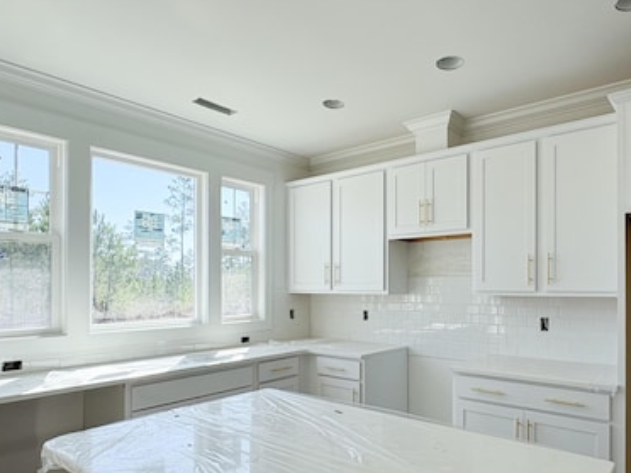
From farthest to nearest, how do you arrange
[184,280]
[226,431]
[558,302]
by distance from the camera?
1. [184,280]
2. [558,302]
3. [226,431]

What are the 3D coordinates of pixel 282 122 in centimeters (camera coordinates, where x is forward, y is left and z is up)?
(384, 23, 89)

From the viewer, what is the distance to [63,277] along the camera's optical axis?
3.29 m

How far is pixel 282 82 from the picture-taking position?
3112mm

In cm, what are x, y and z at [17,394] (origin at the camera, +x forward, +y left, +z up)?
(245, 147, -82)

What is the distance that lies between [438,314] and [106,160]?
279 centimetres

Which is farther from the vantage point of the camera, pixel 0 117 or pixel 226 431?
pixel 0 117

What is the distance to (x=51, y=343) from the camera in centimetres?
315

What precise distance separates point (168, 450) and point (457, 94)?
9.02 feet

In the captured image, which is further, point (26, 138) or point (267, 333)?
point (267, 333)

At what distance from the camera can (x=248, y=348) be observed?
3.93m

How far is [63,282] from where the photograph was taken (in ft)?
10.8

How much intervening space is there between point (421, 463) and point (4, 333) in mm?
2822

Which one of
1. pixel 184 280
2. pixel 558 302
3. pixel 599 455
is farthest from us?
pixel 184 280

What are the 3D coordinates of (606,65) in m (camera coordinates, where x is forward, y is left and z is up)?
(2.57, -1.75, 1.02)

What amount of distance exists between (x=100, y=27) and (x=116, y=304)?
1.84m

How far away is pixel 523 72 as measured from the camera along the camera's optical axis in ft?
8.97

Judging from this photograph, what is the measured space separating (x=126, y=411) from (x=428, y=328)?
227 centimetres

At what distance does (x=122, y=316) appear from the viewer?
3.56 m

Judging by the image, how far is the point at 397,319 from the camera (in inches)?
154

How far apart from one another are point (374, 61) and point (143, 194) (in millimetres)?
2079

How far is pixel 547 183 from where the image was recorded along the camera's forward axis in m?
2.72

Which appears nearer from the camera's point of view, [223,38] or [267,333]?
[223,38]
